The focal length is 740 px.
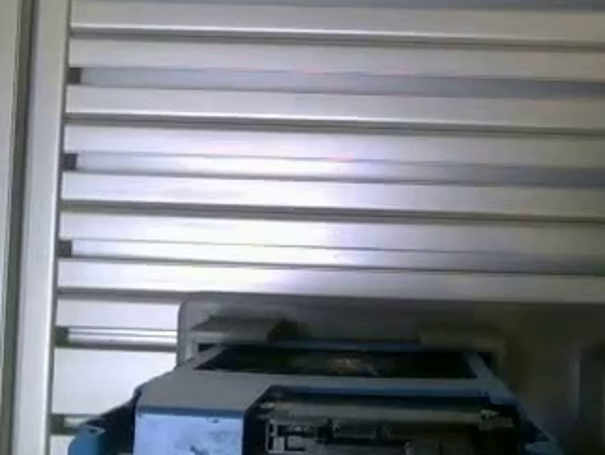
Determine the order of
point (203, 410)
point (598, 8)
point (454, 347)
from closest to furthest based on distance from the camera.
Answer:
point (203, 410) < point (454, 347) < point (598, 8)

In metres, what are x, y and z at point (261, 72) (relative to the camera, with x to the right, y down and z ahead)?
(-0.018, -0.071, 0.337)

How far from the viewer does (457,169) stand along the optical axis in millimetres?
325

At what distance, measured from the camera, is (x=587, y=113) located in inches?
12.46

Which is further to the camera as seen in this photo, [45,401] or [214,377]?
[45,401]

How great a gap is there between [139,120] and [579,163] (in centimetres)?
20.1

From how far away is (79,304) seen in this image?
35.1cm

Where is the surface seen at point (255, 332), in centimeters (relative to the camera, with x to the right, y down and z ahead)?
(-1.8, 4.2, 30.3)

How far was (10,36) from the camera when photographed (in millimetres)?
353

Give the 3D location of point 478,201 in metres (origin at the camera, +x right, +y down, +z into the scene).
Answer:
(0.079, -0.012, 0.324)

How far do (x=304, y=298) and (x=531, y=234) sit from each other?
0.105m

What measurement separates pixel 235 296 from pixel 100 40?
0.134m

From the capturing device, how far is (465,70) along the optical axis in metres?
0.323

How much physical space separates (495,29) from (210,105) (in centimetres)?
13.4

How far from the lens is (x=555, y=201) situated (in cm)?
31.9

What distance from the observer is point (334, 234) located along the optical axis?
33.3cm

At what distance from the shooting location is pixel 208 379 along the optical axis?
0.734ft

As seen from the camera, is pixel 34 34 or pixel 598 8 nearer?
pixel 598 8

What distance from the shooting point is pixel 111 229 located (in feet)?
1.142

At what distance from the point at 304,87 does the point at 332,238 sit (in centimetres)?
7.0

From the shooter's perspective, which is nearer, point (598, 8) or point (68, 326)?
point (598, 8)

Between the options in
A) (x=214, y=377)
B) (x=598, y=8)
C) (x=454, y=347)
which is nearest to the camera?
(x=214, y=377)

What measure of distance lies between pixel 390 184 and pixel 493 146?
0.049 metres
